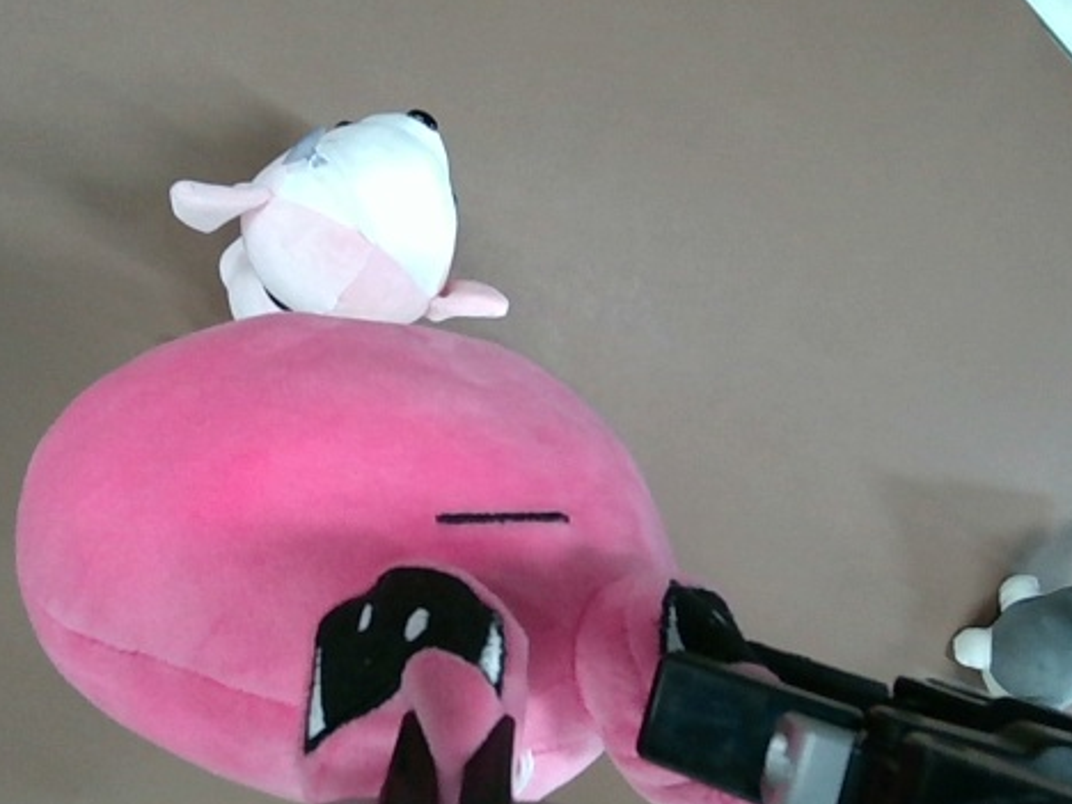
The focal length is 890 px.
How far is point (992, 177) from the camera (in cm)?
72.0
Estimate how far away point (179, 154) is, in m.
0.512
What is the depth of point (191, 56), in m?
0.501
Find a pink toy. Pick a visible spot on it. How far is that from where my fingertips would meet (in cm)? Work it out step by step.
Where the fingertips would meet: at (455, 799), depth ≈ 16.4 cm
Pink toy: at (303, 532), depth ≈ 19.9 cm
Forward = object depth - fingertip depth = 19.9 - 16.4 = 3.5 cm
Right of the fingertips ≈ -3.6 cm
Down from the fingertips ≈ -4.7 cm
Total distance = sqrt(forward^2 + right^2 + down^2) = sqrt(3.5^2 + (-3.6)^2 + (-4.7)^2) = 6.9 cm
